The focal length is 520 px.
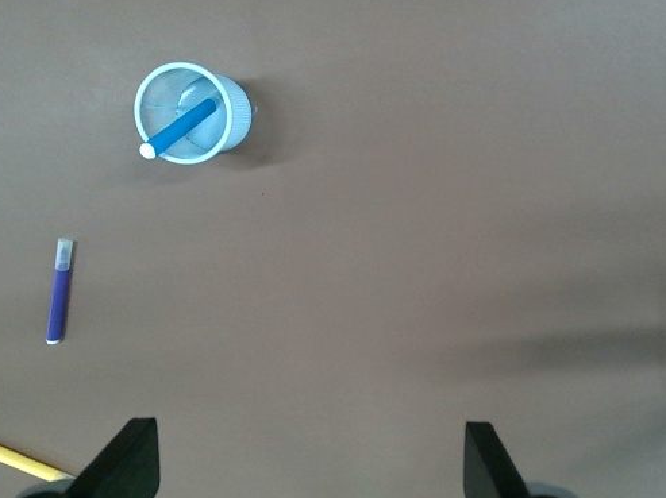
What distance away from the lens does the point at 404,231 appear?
0.58 metres

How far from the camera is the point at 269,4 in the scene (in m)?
0.54

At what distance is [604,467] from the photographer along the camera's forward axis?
63.4cm

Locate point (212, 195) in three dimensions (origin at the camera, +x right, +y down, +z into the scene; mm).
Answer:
(-134, -61, 591)

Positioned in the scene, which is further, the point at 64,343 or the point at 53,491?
the point at 64,343

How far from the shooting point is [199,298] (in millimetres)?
622

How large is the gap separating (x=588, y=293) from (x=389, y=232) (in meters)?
0.24

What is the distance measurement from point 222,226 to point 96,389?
271mm

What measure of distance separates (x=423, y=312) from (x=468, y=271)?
0.07 m

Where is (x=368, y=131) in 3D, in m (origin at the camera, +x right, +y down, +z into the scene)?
(0.038, -0.127, 0.561)

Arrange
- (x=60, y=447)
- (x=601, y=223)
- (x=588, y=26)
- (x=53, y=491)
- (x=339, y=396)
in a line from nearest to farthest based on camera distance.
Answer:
(x=53, y=491) → (x=588, y=26) → (x=601, y=223) → (x=339, y=396) → (x=60, y=447)

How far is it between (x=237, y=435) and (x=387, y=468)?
193 millimetres

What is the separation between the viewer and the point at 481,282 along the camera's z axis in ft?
1.94

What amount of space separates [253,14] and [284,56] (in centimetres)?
5.2

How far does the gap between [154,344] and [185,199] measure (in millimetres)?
185

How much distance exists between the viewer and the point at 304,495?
2.216 ft

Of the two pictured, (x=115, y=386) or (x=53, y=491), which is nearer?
(x=53, y=491)

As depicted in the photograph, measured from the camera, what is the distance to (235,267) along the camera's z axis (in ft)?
2.00

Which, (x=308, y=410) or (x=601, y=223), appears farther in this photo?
(x=308, y=410)

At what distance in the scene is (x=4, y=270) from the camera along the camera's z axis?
24.91 inches

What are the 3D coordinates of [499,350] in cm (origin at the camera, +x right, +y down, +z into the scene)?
(19.6, 11.9, 60.8)

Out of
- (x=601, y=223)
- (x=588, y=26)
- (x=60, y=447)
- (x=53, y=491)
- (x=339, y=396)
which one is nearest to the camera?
(x=53, y=491)

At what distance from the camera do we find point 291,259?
602 millimetres
